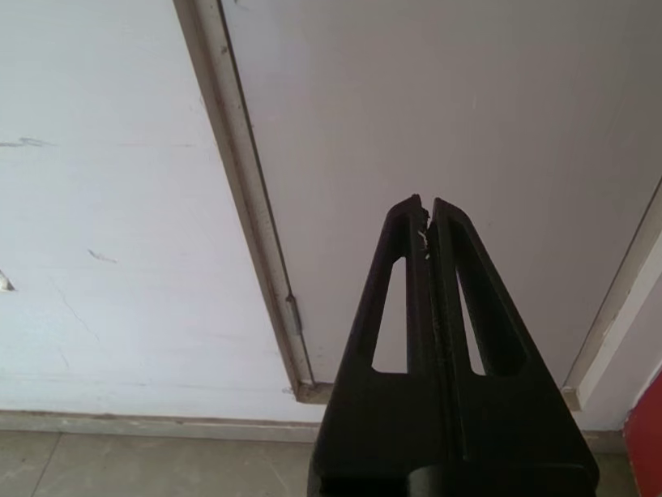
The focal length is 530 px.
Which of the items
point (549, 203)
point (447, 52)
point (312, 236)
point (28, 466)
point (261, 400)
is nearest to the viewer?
point (447, 52)

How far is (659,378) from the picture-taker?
0.852 meters

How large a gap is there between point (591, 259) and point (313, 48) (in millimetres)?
491

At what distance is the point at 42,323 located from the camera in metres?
0.963

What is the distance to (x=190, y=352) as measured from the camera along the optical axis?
3.222ft

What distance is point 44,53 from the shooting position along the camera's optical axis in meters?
0.565

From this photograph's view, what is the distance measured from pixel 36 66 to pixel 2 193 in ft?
0.748

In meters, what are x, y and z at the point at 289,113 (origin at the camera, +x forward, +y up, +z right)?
(0.613, 0.156, -0.046)

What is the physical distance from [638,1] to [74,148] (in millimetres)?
634

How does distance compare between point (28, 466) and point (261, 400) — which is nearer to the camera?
point (261, 400)

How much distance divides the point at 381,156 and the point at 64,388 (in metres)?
0.892

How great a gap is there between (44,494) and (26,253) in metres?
0.649

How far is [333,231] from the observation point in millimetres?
750

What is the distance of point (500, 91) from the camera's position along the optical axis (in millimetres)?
557

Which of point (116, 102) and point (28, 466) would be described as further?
point (28, 466)

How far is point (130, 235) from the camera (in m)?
0.759

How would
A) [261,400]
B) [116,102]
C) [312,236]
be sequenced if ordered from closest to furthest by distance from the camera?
[116,102]
[312,236]
[261,400]

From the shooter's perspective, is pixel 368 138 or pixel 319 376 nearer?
pixel 368 138

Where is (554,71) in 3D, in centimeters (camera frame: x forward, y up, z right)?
(53.3, 18.7, 23.7)

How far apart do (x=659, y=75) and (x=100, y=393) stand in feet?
3.742

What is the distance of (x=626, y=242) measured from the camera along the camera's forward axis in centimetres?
70.1

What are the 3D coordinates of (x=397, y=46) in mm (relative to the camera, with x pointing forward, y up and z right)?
(535, 209, 69)

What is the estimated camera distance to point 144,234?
0.755m
